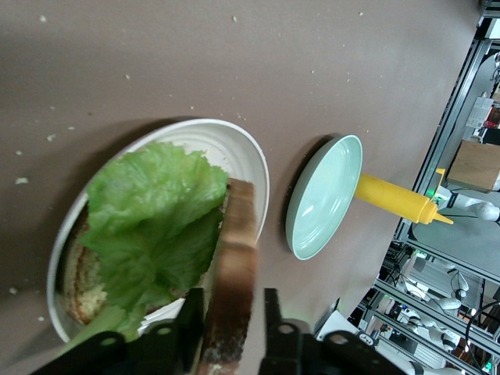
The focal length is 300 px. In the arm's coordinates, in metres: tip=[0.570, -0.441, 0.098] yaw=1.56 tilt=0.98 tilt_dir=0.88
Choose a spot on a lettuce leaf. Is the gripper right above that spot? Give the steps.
Lettuce leaf: at (151, 222)
Where the gripper would land: (158, 246)
Gap right in the image: about 0.001 m
Gap up in the image: about 0.020 m
Image right, in the arm's axes = (cos(yaw), sin(yaw)) = (cos(1.56), sin(1.56)) = (0.011, 1.000)
Image up, in the arm's axes = (-sin(yaw), cos(yaw)) = (-1.000, 0.011)
Move = gap right * image right + gap up * image up = 0.001 * (0.011, 1.000) + 0.020 * (-1.000, 0.011) = (-0.020, 0.001) m
Target = tip + move = (0.570, -0.441) + (-0.020, 0.001) = (0.550, -0.440) m
Length of the move = sqrt((-0.020)^2 + 0.001^2) = 0.02002 m
Lined up (within 0.02 m)? 0.02002 >= 0.02, so no
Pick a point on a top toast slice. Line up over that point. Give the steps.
Top toast slice: at (235, 273)
Where the gripper would land: (158, 246)
Gap right in the image: about -0.008 m (measured in the arm's xy plane; from this camera angle, the point appears right of the landing spot)
Gap up in the image: about 0.045 m (measured in the arm's xy plane; from this camera angle, the point appears below the landing spot)
Image right, in the arm's axes = (cos(yaw), sin(yaw)) = (cos(1.56), sin(1.56)) = (0.011, 1.000)
Image up, in the arm's axes = (-sin(yaw), cos(yaw)) = (-1.000, 0.011)
Move = gap right * image right + gap up * image up = -0.008 * (0.011, 1.000) + 0.045 * (-1.000, 0.011) = (-0.045, -0.008) m
Target = tip + move = (0.570, -0.441) + (-0.045, -0.008) = (0.525, -0.449) m
Length of the move = sqrt((-0.045)^2 + (-0.008)^2) = 0.046 m
Already lined up (within 0.02 m)? 0.046 >= 0.02, so no
